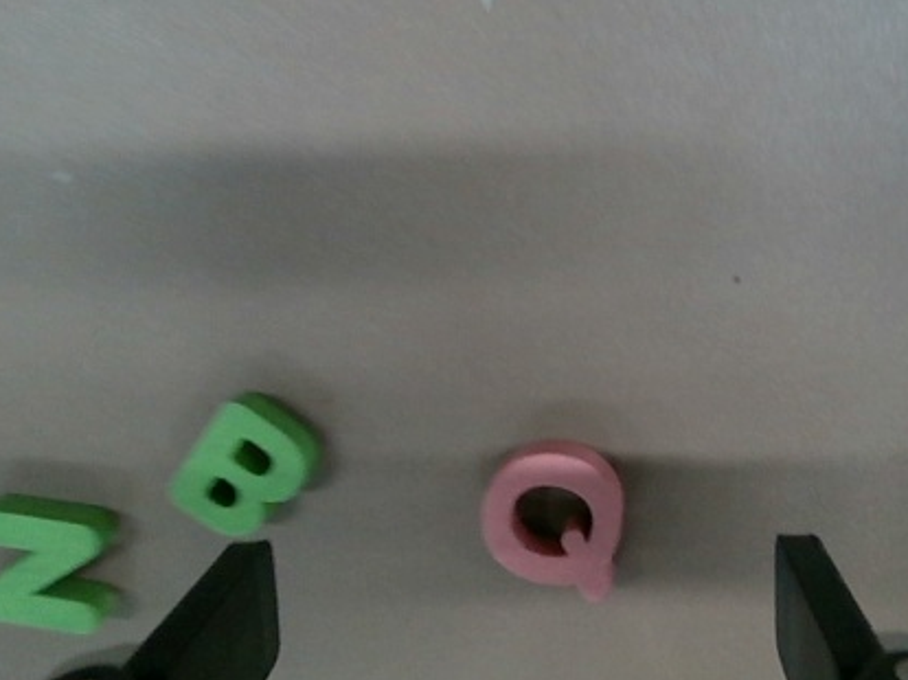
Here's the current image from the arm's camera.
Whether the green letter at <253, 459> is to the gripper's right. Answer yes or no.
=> No
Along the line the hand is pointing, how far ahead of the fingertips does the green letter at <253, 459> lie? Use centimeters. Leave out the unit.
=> 3.6
